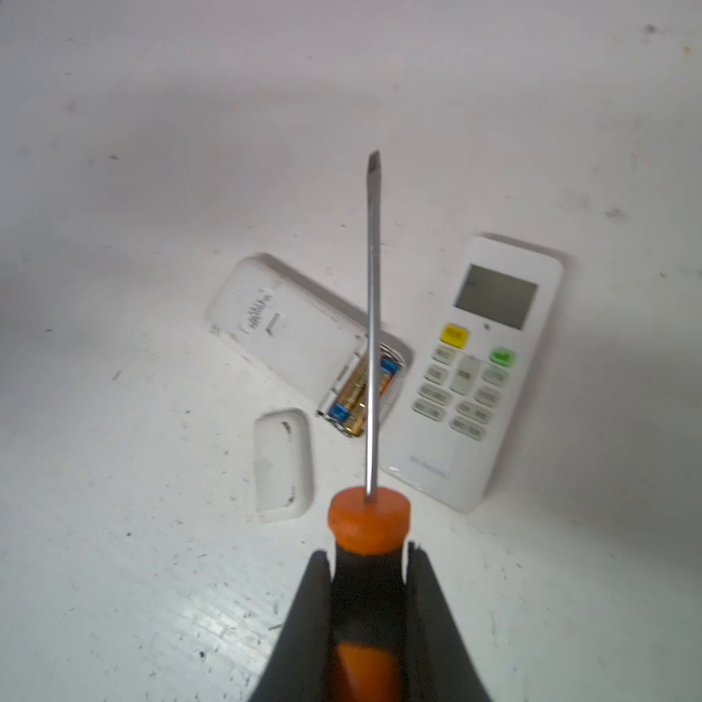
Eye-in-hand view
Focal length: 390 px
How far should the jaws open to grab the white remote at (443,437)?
5.3 cm
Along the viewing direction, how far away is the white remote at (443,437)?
19.3 cm
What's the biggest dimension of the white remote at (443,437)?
12.8 cm
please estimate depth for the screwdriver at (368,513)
8.2 cm
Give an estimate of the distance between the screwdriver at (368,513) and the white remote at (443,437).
11.8 cm
